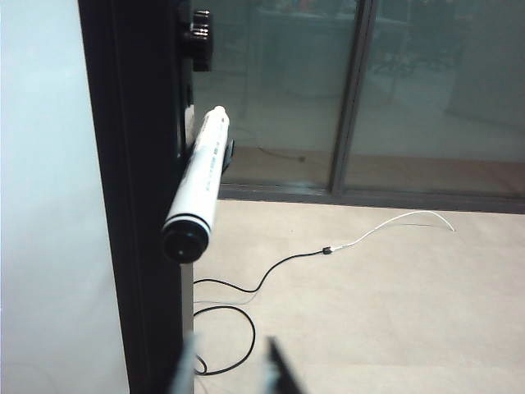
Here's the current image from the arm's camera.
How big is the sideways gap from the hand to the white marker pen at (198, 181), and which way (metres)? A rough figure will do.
0.02 metres to the left
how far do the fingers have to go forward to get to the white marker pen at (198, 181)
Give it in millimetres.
approx. 59 millimetres
